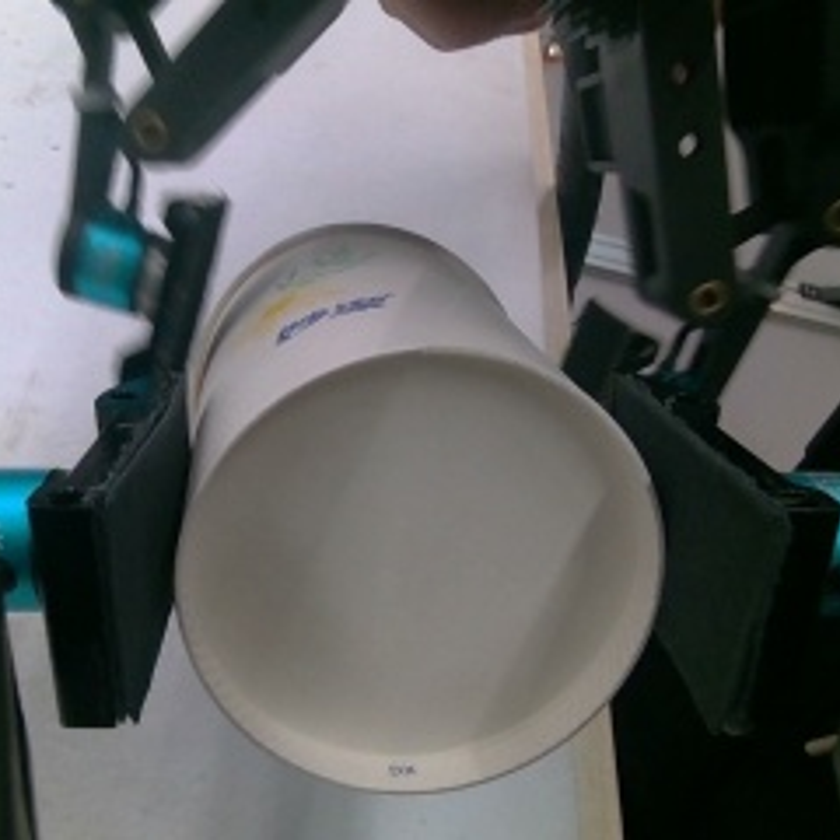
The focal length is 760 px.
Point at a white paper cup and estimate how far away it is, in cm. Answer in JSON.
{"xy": [418, 572], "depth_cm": 8.3}
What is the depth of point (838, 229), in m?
0.115
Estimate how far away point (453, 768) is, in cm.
8.6
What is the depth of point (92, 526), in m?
0.073
